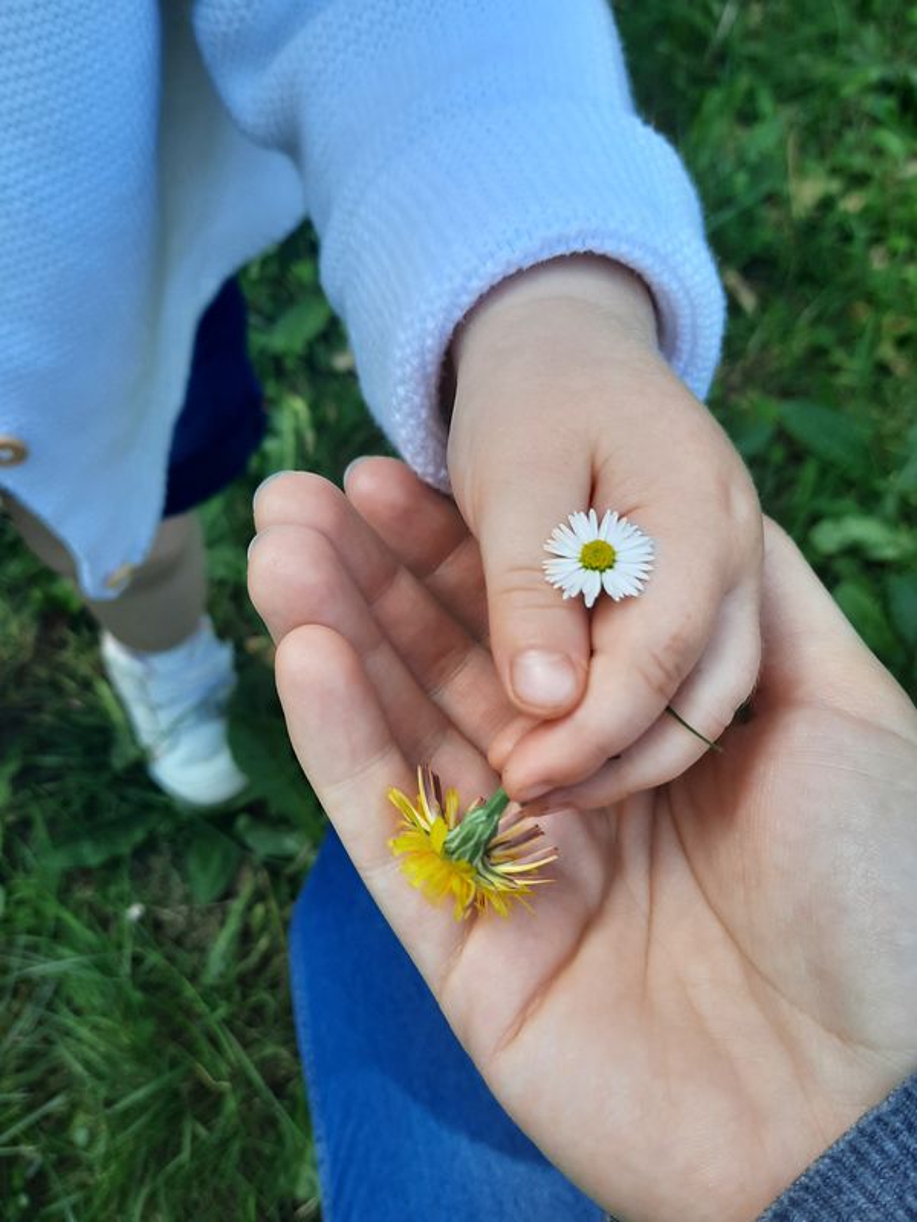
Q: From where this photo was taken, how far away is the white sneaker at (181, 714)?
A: 99.7 cm.
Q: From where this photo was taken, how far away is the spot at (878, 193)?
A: 118.9 cm.
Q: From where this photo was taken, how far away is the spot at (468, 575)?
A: 71.9 cm.
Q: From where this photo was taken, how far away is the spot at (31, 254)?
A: 72.5 cm.
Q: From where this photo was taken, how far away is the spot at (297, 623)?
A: 65.2 cm.
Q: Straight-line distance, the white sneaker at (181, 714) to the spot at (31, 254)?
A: 34.0 cm.
